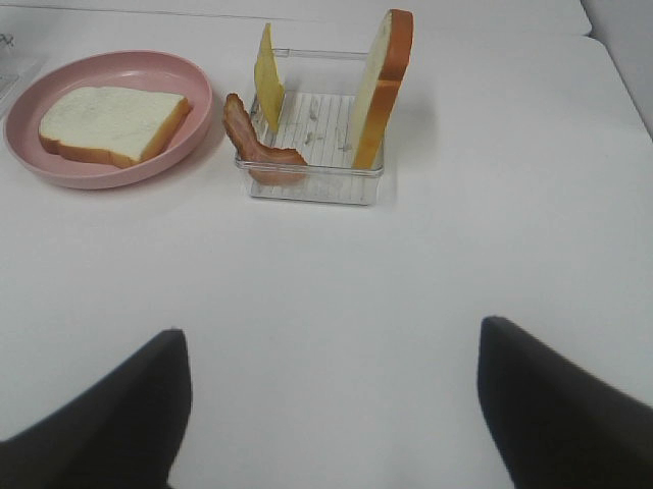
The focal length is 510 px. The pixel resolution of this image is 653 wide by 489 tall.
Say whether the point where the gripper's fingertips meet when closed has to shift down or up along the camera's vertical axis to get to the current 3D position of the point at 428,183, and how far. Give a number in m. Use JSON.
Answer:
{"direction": "up", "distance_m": 0.072}

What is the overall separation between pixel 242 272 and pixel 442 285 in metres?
0.166

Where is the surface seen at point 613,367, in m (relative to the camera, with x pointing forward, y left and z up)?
(0.374, -0.208, -0.103)

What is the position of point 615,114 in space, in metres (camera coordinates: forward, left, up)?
(0.565, -0.317, 0.122)

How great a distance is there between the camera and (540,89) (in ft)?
1.956

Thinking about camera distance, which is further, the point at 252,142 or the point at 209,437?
the point at 252,142

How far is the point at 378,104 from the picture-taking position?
43.5 centimetres

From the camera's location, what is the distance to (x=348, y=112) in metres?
0.568

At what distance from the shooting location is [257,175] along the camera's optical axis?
1.509ft

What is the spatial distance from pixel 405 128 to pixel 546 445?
1.587 feet

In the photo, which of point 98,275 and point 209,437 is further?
point 98,275

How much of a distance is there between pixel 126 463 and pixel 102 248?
394 millimetres

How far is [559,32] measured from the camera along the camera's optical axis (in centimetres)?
67.6

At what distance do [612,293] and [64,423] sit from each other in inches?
17.00

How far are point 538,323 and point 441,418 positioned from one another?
113 millimetres

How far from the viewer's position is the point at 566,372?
9.1 centimetres

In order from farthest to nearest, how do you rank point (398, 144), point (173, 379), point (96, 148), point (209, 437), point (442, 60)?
point (442, 60)
point (398, 144)
point (96, 148)
point (209, 437)
point (173, 379)

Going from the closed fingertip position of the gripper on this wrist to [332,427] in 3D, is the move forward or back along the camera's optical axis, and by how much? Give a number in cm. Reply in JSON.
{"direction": "forward", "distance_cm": 22.4}

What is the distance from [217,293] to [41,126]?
26.5cm

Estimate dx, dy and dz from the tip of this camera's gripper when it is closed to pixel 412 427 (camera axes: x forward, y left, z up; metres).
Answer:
(0.224, -0.058, -0.104)

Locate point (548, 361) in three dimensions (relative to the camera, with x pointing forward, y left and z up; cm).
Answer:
(9.5, -4.1, -2.5)

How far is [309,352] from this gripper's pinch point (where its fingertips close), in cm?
26.7

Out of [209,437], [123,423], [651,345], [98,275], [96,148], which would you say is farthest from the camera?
[96,148]

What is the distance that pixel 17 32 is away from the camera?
2.209 feet

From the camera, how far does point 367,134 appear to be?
0.457 meters

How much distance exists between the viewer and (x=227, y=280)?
0.422 m

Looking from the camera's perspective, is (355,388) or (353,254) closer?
(355,388)
